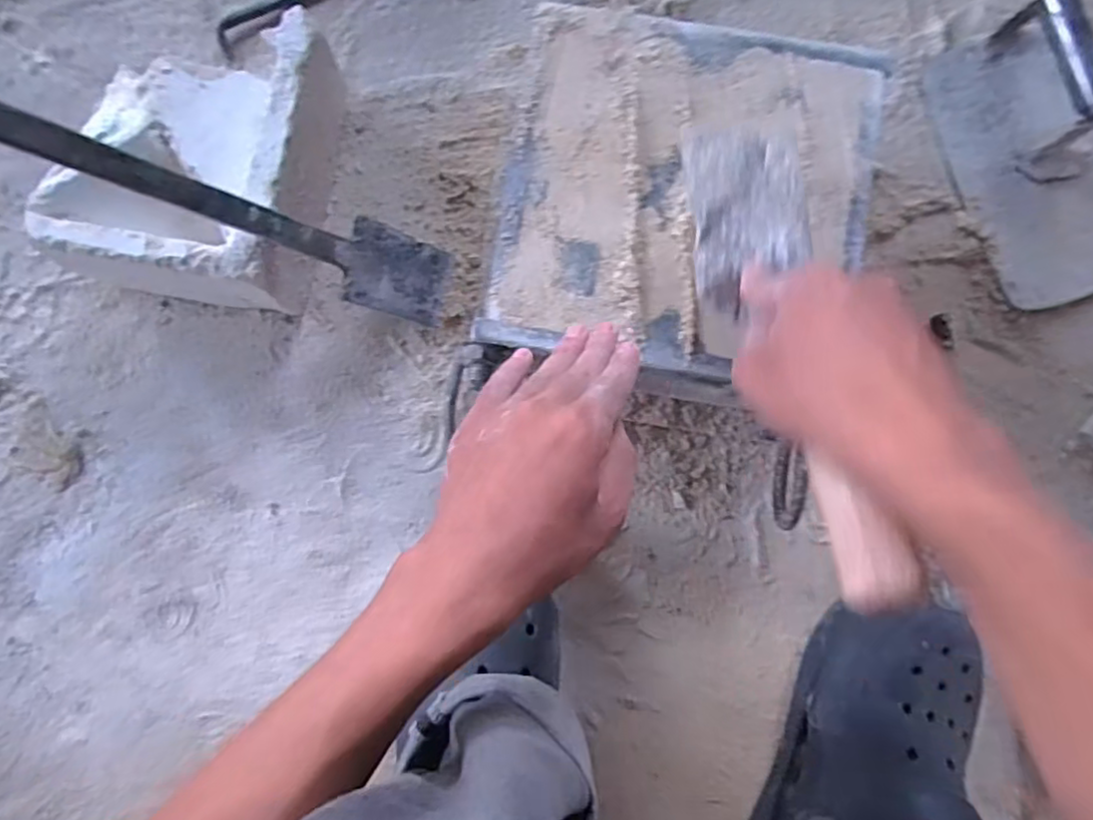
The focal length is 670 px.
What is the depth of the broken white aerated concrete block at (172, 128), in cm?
50.8
